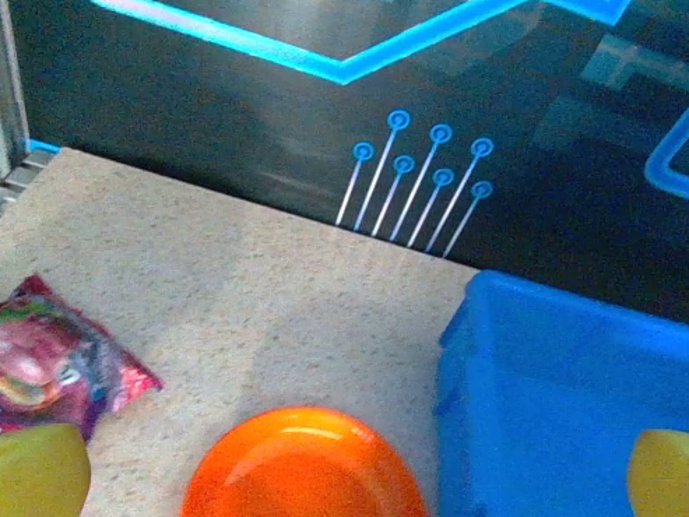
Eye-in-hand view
After a left-right mirror of this image, would the part of the blue bin at pixel column 600, row 397 sit in the left or right half? left
Scanning the photo from its left edge to its right, does the centre come after or before the blue bin at pixel column 600, row 397? before
